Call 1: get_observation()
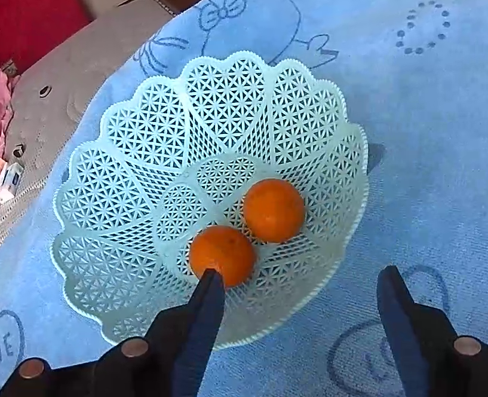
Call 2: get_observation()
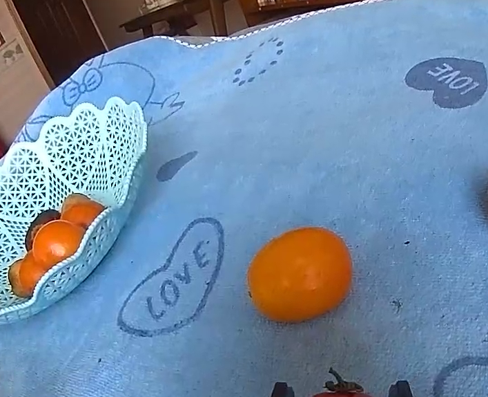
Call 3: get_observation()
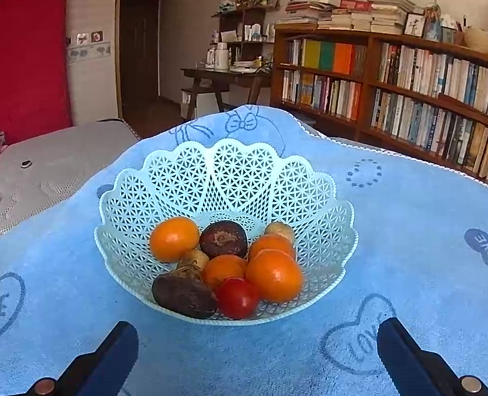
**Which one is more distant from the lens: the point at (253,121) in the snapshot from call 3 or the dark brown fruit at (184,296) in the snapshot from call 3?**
the point at (253,121) in the snapshot from call 3

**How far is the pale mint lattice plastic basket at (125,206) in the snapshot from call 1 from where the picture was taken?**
about 281 millimetres

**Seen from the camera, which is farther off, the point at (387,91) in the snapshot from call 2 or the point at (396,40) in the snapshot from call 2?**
the point at (396,40) in the snapshot from call 2

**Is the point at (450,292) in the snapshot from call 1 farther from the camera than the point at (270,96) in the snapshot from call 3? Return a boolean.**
false

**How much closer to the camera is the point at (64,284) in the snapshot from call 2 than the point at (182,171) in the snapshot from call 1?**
56 millimetres

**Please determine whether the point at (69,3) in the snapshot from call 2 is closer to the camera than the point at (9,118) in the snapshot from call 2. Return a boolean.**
false

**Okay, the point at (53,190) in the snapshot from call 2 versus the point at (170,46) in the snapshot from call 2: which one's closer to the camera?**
the point at (53,190) in the snapshot from call 2

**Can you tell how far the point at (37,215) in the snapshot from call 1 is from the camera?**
about 284 millimetres

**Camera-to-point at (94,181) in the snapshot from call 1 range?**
about 274 millimetres

